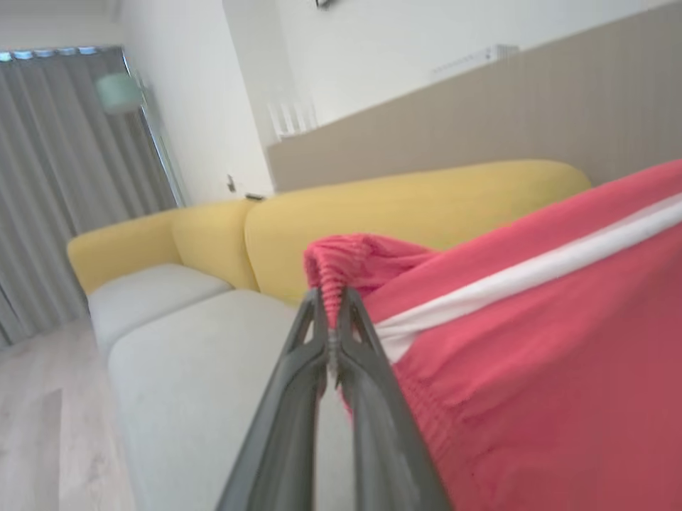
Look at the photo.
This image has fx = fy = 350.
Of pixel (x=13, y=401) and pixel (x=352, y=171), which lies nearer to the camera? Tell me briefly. Pretty sure it's pixel (x=352, y=171).
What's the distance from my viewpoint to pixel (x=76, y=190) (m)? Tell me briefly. The camera is 2.60 meters from pixel (x=76, y=190).
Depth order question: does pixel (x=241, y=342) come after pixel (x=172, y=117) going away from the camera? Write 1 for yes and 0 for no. 0
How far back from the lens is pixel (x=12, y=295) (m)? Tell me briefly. Roughly 2.37 meters.
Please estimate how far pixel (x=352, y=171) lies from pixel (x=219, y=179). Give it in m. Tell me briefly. It comes to 1.19 meters.
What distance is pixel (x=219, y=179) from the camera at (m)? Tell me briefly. Roughly 2.12 meters from the viewpoint.
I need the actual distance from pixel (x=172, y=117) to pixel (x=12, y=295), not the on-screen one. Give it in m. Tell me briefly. I get 1.75 meters.
